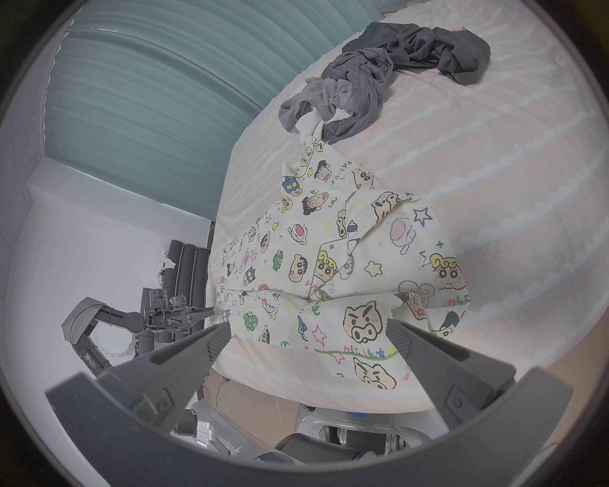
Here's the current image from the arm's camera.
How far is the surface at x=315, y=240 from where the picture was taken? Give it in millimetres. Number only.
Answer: 292
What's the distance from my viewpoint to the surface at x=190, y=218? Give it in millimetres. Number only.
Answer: 2017
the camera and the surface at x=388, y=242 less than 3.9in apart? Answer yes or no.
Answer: No.
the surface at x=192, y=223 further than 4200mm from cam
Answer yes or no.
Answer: No.
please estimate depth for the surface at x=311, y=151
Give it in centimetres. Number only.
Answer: 35.1
